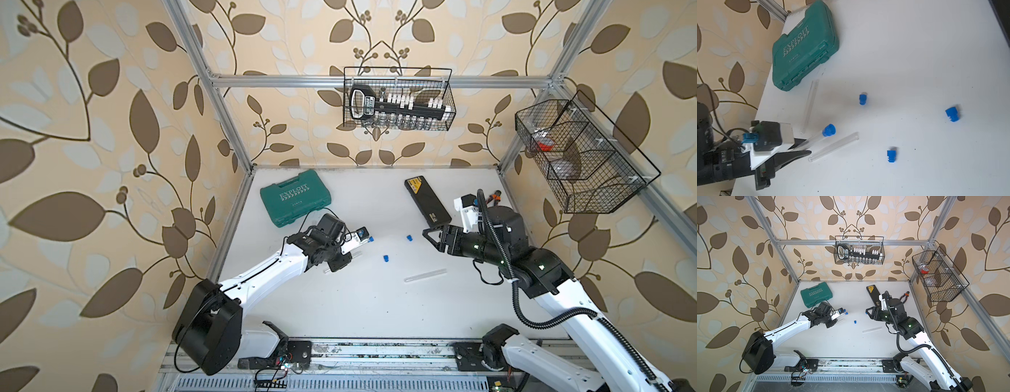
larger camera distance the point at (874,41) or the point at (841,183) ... point at (874,41)
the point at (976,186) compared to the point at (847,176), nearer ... point at (976,186)
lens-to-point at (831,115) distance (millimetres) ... 488
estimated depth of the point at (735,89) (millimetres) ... 714
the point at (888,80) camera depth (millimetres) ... 435
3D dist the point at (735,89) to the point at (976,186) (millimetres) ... 781
